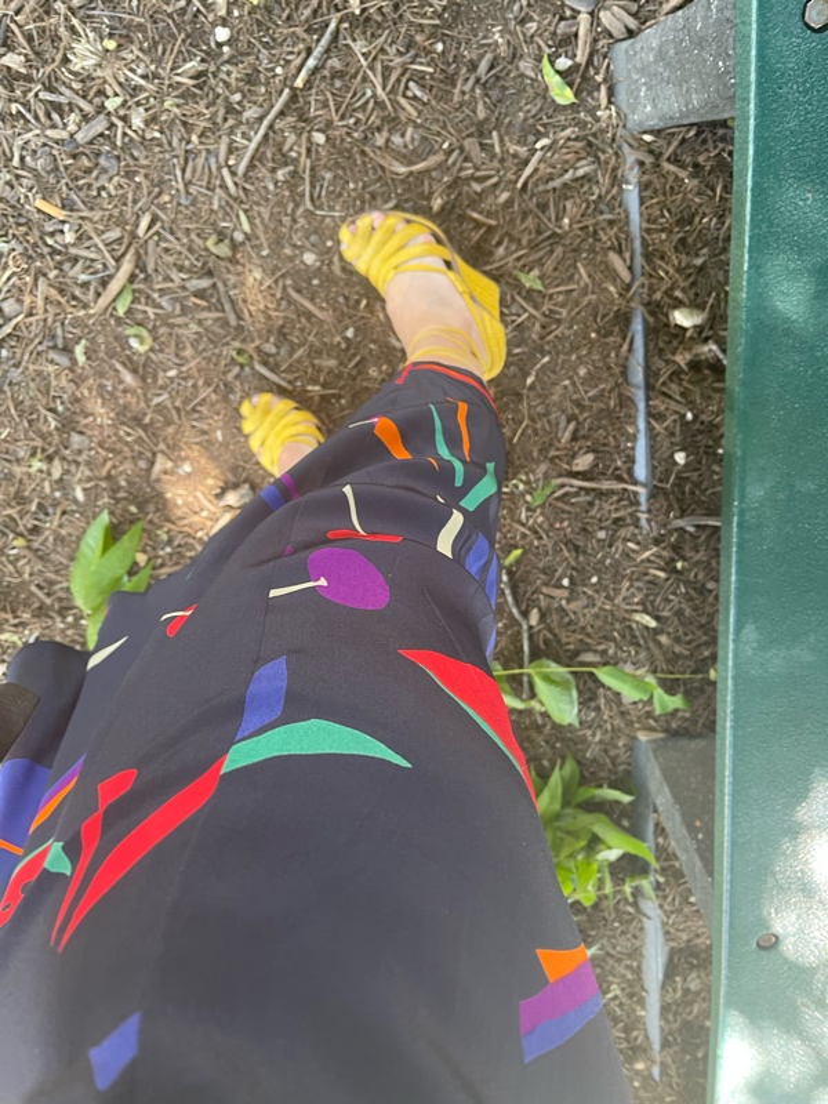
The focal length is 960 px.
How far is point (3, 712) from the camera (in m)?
0.792
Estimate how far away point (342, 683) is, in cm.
64.0
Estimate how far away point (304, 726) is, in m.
0.612
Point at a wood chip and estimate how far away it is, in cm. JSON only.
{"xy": [117, 280], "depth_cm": 109.4}
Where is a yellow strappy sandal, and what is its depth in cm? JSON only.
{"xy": [400, 255], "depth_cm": 104.2}
